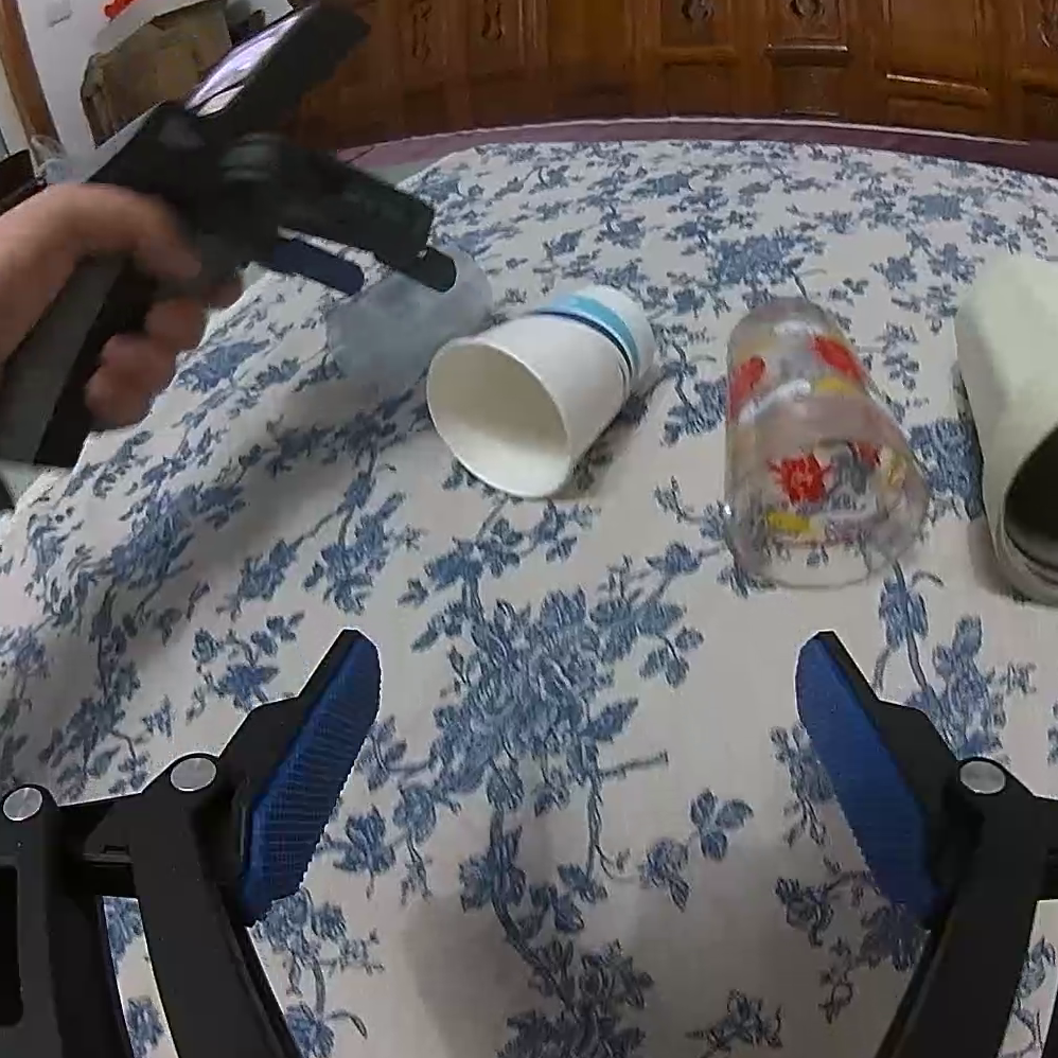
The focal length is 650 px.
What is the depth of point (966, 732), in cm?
16.2
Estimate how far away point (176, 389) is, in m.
0.403
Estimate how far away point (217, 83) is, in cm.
19.4
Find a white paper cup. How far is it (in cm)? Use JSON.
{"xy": [517, 398], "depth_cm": 24.8}
